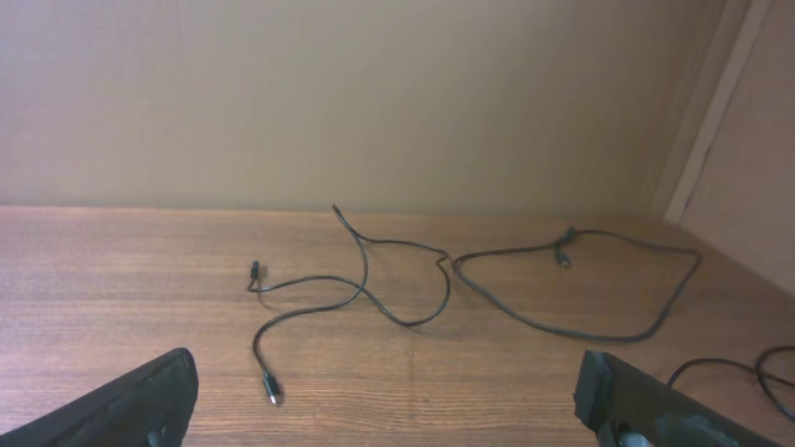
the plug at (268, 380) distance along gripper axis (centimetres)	16.6
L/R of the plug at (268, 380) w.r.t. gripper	left
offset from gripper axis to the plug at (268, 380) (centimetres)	left by 10.0, down by 17.6
